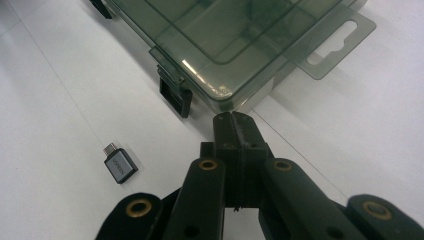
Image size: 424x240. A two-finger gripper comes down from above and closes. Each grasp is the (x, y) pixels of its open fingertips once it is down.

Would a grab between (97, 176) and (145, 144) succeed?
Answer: Yes

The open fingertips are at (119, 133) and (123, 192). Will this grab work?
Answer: No

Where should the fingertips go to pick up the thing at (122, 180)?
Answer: [[98, 179], [141, 142]]

